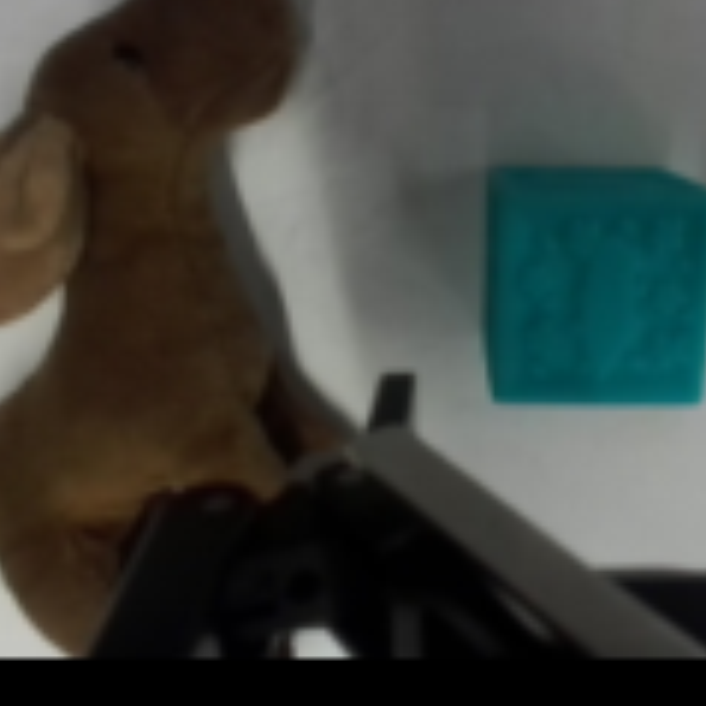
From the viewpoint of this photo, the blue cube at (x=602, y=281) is sixteen centimetres away.
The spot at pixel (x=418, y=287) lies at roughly twenty-two centimetres from the camera.
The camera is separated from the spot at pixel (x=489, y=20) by nineteen centimetres.
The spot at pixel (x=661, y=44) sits nineteen centimetres from the camera.
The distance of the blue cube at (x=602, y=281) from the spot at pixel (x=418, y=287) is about seven centimetres.
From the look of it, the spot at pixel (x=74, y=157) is seventeen centimetres from the camera.
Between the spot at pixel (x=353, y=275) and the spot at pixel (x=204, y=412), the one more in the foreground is the spot at pixel (x=204, y=412).
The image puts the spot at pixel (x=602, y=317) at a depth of sixteen centimetres.
